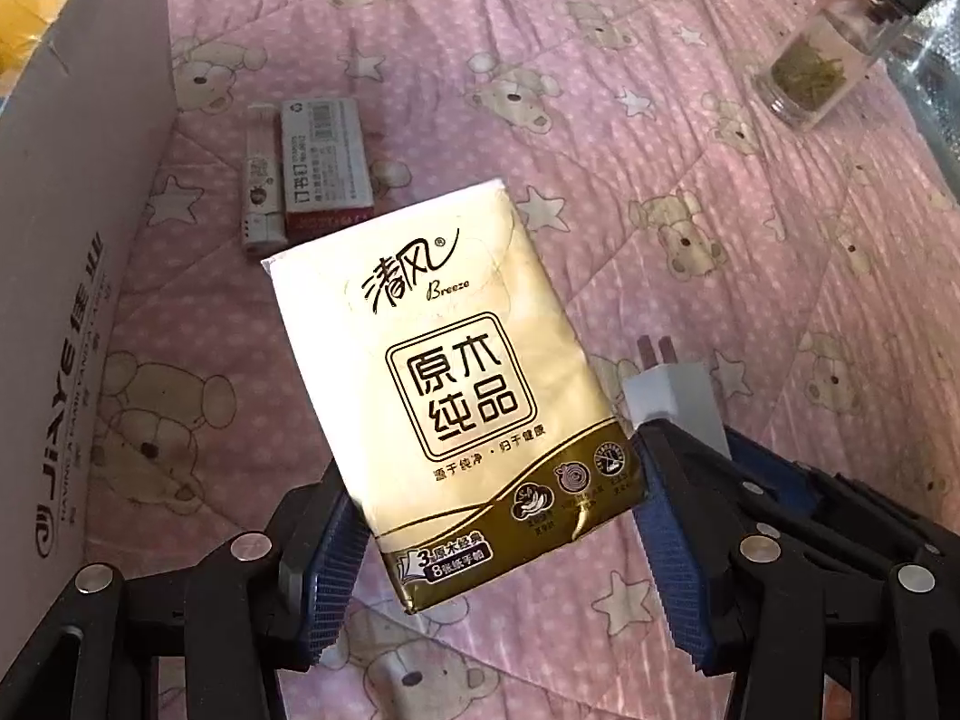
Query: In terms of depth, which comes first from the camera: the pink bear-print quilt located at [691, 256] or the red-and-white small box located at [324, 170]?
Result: the red-and-white small box
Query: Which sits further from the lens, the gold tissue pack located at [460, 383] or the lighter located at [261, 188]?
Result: That would be the lighter.
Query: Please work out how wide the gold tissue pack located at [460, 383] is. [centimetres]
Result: I'd put it at 5.1 centimetres.
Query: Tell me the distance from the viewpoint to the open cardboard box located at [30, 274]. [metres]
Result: Close to 0.106 metres.
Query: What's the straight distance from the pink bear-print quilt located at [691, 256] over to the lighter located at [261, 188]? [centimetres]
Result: Somewhere around 22.6 centimetres.
